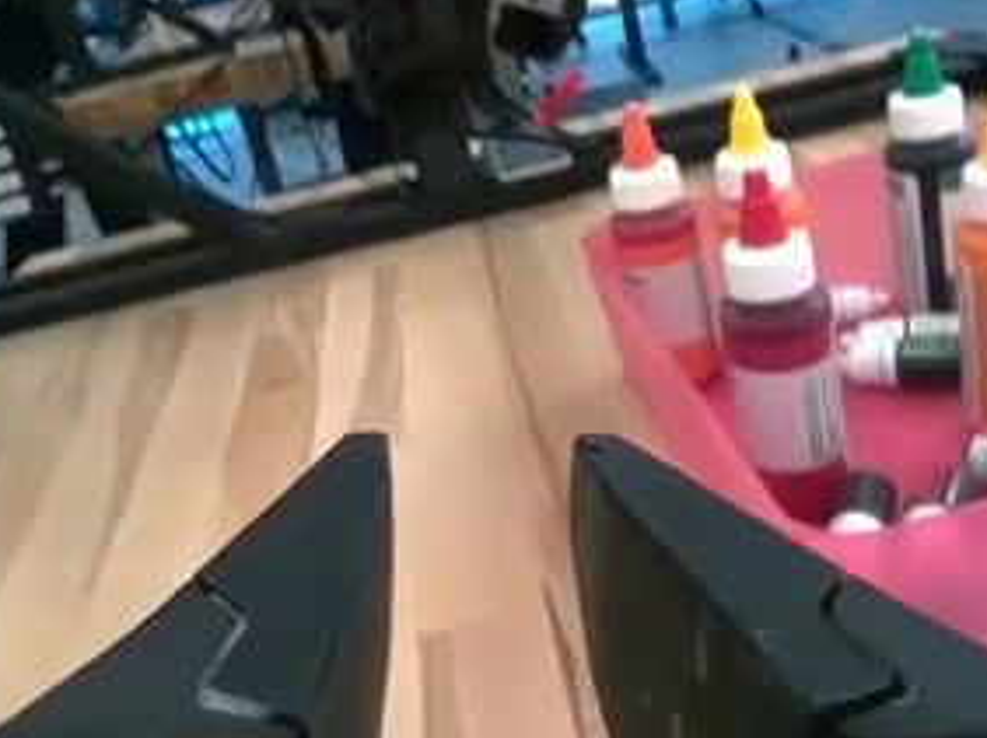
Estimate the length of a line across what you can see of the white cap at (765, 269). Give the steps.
Actual span ≈ 2.7 cm
Edges: (724, 274), (815, 264)
Span in the image = √((815 − 724)² + (274 − 264)²) = 92 px
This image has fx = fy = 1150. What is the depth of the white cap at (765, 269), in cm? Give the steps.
Depth = focal length × actual span / span in the image = 1150 × 2.7 / 92 = 33.8 cm
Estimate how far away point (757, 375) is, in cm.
36.2
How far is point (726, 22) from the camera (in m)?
3.83
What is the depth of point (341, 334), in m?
0.64
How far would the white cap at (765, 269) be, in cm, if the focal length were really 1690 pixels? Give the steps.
Depth = focal length × actual span / span in the image = 1690 × 2.7 / 92 = 49.6 cm
